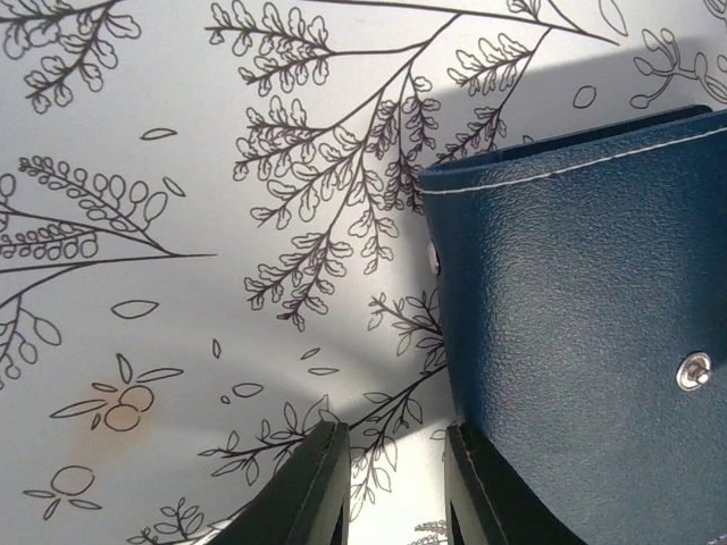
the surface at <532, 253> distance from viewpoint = 3.3 inches
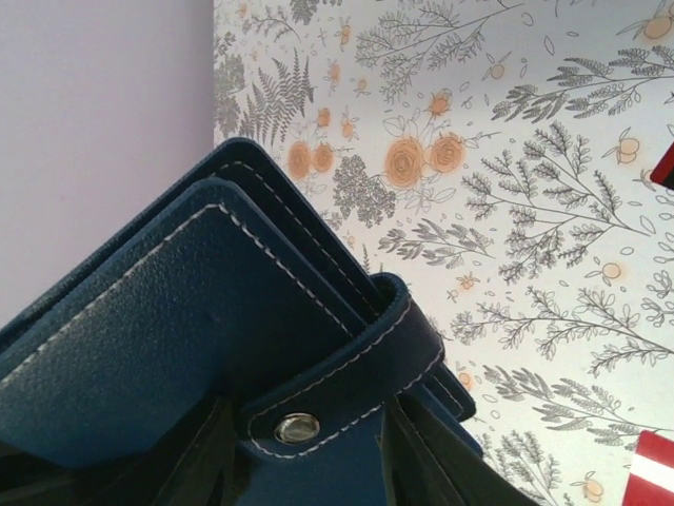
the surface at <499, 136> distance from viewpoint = 12.5 inches
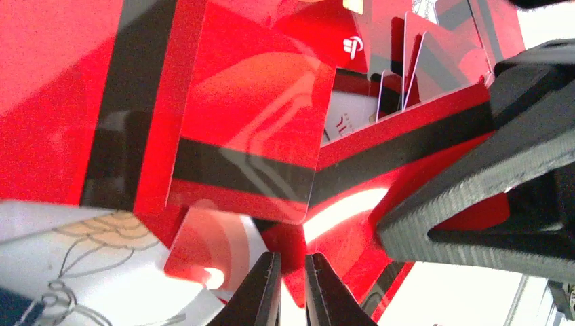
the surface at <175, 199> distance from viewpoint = 3.0 inches
